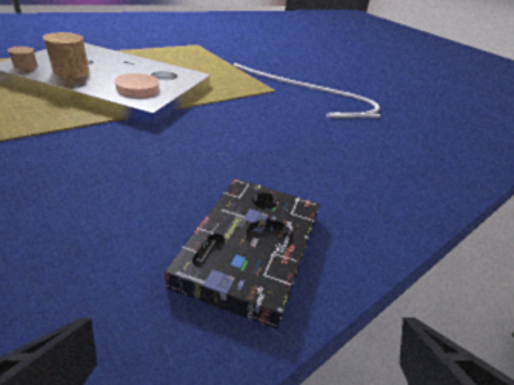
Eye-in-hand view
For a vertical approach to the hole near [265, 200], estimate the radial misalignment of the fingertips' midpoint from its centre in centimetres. 14
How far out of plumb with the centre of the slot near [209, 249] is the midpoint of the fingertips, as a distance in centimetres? 9
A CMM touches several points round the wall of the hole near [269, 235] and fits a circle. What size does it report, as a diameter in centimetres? 3
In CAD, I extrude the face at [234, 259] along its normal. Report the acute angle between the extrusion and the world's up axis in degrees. 0
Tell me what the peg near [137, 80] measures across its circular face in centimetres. 4
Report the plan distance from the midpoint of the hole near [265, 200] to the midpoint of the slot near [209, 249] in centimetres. 6
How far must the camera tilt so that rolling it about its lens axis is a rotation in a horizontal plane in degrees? 53
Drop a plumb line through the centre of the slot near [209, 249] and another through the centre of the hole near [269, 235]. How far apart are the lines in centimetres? 4
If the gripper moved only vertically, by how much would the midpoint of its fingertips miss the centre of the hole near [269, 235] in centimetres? 11
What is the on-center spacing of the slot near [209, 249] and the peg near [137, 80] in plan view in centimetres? 25
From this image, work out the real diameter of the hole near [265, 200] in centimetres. 2
